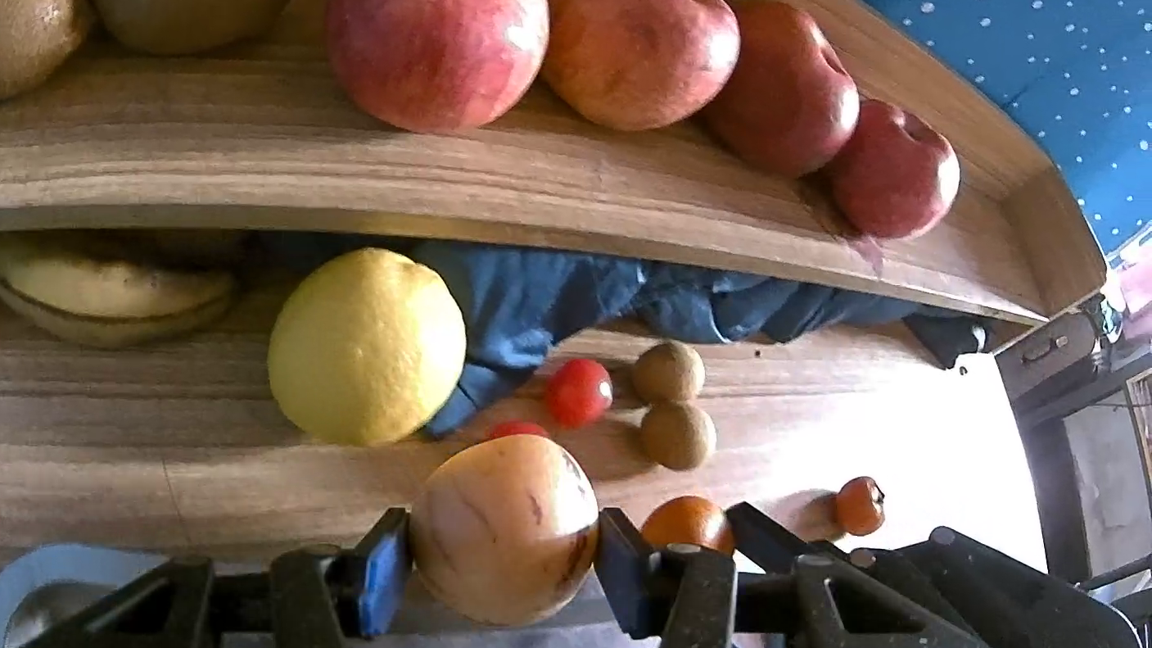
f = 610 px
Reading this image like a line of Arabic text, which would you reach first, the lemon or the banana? The lemon
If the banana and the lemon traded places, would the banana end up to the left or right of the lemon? Right
